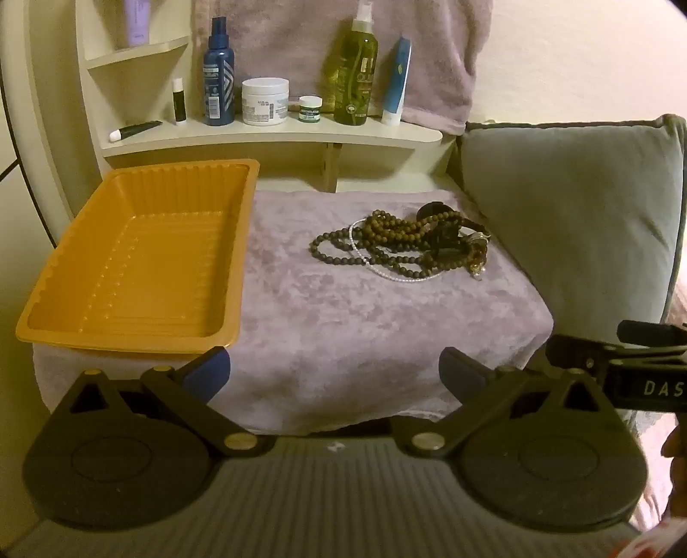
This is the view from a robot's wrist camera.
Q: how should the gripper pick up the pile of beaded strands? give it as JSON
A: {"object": "beaded strands", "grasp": "close gently around several strands near the middle of the pile", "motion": "lift slowly and straight up", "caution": "strands are tangled, don't yank or they may snap"}
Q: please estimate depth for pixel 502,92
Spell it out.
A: Forty-six centimetres.
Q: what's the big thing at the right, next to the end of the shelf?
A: It's a grey cushion with dark edging.
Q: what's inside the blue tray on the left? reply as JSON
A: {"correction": "the tray on the left is orange, not blue", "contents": "nothing, it's empty"}
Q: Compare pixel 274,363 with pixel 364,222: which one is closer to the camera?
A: Pixel 274,363.
